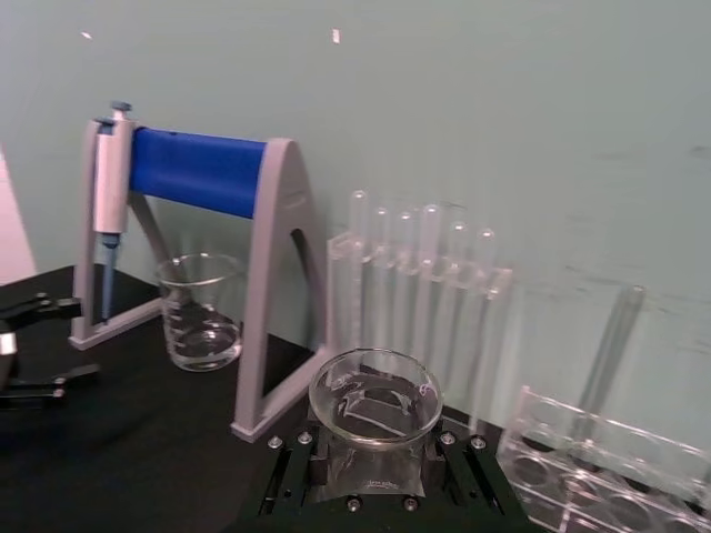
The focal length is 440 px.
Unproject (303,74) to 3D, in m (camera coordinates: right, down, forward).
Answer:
(-0.048, -0.190, 0.432)

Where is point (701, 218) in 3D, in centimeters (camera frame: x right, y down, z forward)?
(23.9, -3.3, 29.7)

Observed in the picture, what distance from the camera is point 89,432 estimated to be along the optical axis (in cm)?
41.2

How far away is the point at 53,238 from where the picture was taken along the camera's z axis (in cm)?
86.9

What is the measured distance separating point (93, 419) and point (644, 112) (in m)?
0.539

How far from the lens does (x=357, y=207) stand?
378 mm

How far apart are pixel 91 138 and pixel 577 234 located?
502 millimetres

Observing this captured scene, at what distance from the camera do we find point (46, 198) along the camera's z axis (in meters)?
0.829

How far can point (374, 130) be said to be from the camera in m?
0.409

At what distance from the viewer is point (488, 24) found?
0.329 meters

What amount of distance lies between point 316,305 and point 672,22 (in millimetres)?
376

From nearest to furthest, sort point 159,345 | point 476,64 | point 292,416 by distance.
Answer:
point 476,64 < point 292,416 < point 159,345

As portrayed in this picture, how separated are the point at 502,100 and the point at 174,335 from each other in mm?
408

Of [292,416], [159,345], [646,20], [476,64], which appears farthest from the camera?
[159,345]

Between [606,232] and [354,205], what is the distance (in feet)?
0.652

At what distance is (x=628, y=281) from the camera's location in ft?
1.097

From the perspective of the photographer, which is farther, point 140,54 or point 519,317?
point 140,54

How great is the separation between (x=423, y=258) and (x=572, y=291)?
126 mm

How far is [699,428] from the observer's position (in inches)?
13.42

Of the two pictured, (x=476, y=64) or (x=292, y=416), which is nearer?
(x=476, y=64)

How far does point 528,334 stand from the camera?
393mm

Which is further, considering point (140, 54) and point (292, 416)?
point (140, 54)

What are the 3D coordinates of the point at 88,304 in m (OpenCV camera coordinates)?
(-0.321, 0.046, 0.527)
